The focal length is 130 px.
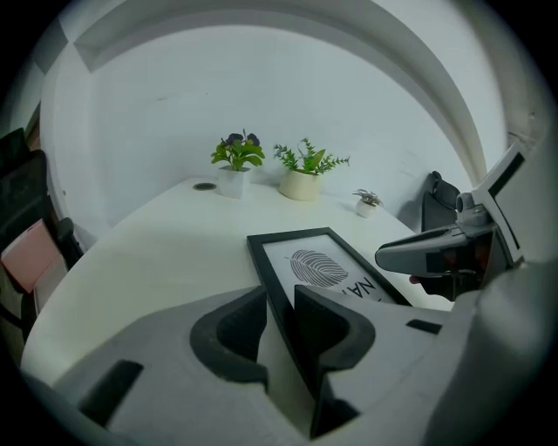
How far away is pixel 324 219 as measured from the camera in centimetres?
30.8

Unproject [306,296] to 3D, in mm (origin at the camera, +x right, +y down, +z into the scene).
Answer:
(20, 56, 88)

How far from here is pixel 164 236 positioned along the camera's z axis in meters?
0.164

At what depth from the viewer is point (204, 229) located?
19.8 cm

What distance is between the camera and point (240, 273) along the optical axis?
14.6cm

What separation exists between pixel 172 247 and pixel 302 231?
0.202 meters

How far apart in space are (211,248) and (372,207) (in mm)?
421

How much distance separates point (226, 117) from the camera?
337 mm

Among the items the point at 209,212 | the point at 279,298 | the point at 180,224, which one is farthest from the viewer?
the point at 209,212

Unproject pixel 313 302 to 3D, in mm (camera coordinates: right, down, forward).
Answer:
(24, 56, 80)

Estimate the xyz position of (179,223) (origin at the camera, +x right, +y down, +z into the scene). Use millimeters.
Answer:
(-175, 3, 197)

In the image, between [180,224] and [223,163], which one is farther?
[223,163]

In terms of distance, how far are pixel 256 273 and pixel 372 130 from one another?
611mm

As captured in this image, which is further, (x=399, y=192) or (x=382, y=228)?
(x=399, y=192)

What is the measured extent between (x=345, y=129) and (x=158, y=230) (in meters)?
0.591

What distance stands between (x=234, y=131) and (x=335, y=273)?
471 millimetres

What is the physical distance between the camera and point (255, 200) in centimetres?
32.9

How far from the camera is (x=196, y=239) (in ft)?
0.580

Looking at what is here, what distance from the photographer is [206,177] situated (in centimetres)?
42.7

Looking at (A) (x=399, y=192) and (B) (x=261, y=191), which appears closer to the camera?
(B) (x=261, y=191)

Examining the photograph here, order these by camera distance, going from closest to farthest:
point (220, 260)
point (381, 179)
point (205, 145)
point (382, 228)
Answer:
point (220, 260) → point (382, 228) → point (205, 145) → point (381, 179)

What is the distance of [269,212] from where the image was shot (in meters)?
0.290

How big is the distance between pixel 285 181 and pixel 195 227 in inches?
11.05
